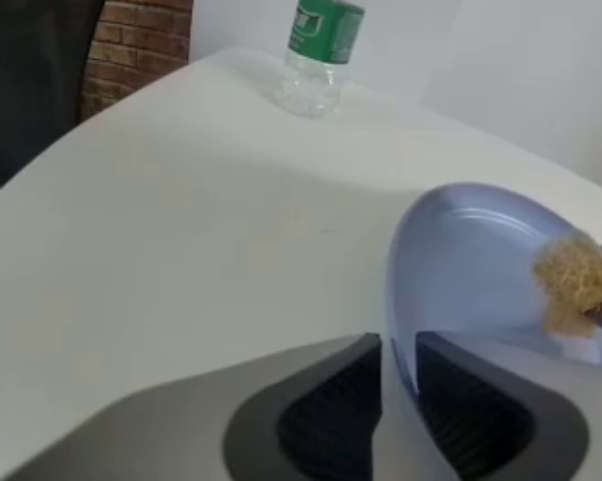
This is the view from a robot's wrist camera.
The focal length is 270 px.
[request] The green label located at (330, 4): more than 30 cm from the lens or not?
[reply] No.
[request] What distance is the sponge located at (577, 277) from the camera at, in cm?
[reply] I'd say 9.3 cm.
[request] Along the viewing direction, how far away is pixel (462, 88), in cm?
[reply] Roughly 33.9 cm from the viewpoint.
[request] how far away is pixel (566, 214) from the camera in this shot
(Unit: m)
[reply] Roughly 0.253 m from the viewpoint.
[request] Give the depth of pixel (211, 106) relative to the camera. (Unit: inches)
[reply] The depth is 9.9 in.
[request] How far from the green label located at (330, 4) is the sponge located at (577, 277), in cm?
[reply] Around 26.4 cm, point to point.
